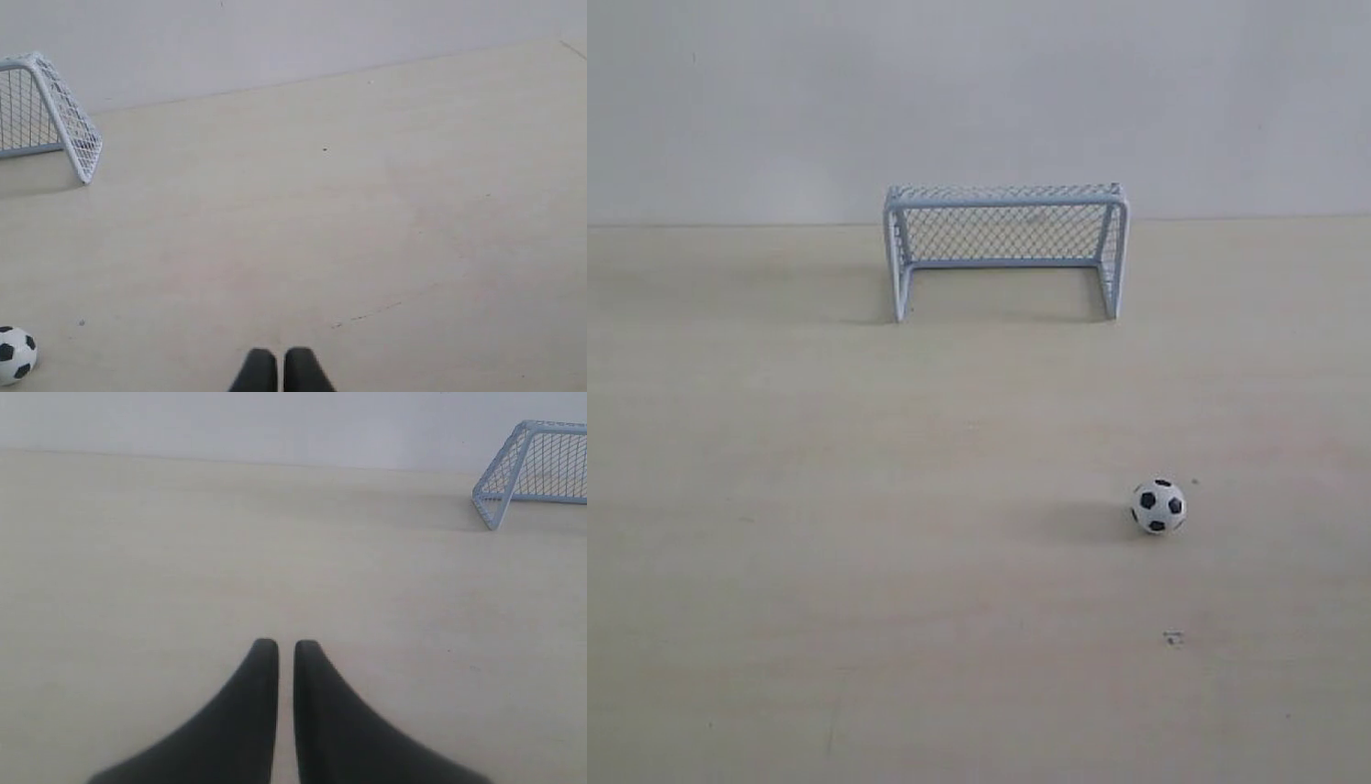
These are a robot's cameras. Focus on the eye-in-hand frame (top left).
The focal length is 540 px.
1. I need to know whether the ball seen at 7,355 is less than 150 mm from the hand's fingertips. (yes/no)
No
